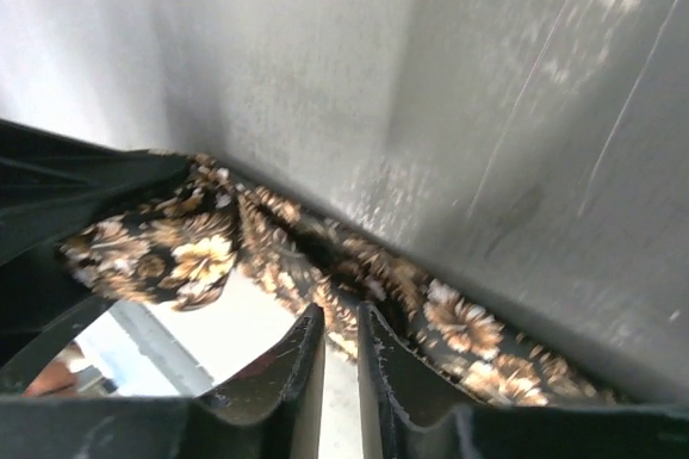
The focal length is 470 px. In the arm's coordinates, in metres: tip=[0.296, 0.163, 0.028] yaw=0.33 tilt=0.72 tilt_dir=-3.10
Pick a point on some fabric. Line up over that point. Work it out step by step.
Fabric: pixel (173, 249)
Spot straight below the gripper: (364, 290)
Offset right in the image ≈ -0.072 m
Offset up in the image ≈ -0.004 m
Image right, in the arm's axes = (cos(yaw), sin(yaw)) = (cos(0.33), sin(0.33)) = (0.946, 0.324)
Image up, in the arm's axes = (-sin(yaw), cos(yaw)) = (-0.324, 0.946)
Move = offset right × image right + offset up × image up = -0.072 × (0.946, 0.324) + (-0.004) × (-0.324, 0.946) = (-0.067, -0.027) m
Goal = tip + move = (0.296, 0.163) + (-0.067, -0.027) = (0.229, 0.136) m
Distance to move = √((-0.067)² + (-0.027)²) = 0.072 m
Lined up to begin with (within 0.02 m)? 0.072 ≥ 0.02, so no
